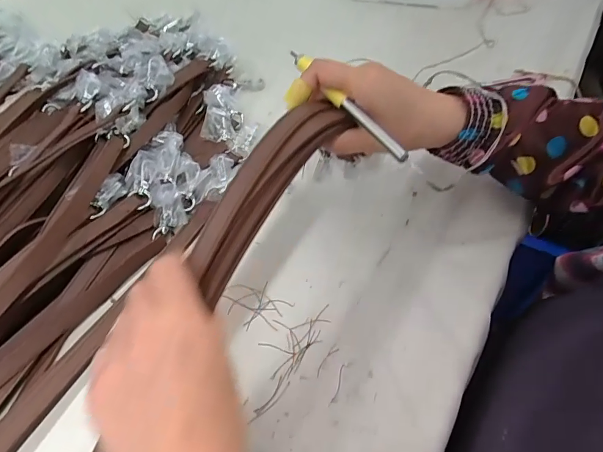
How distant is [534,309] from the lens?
0.349 m

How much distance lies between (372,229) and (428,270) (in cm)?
6.6

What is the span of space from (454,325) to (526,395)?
0.079 metres

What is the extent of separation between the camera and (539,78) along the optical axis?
484 mm

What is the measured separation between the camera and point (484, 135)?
316 millimetres

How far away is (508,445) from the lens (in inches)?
9.77

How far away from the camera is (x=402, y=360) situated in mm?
323

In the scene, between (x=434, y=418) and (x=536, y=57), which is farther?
(x=536, y=57)

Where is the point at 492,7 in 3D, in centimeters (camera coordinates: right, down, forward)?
(26.8, -30.7, 56.7)

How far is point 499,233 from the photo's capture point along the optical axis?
37.9 centimetres

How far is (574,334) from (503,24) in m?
0.454

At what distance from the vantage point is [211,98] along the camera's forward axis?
0.496 meters

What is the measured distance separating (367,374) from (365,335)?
0.106 feet

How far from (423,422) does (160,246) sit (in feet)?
0.905

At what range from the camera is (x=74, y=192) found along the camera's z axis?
375 mm

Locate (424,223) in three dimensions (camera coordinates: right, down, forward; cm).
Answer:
(12.1, -0.3, 39.8)

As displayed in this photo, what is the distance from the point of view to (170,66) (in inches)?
19.91

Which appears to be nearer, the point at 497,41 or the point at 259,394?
the point at 259,394

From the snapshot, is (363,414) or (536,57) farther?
(536,57)

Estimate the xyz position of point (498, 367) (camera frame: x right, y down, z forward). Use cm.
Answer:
(15.5, 11.2, 32.0)

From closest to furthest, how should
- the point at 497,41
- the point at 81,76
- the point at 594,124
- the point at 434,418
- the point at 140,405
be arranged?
the point at 140,405 → the point at 434,418 → the point at 594,124 → the point at 81,76 → the point at 497,41

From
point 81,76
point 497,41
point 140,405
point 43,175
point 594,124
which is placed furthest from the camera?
point 497,41

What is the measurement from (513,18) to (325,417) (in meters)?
0.571
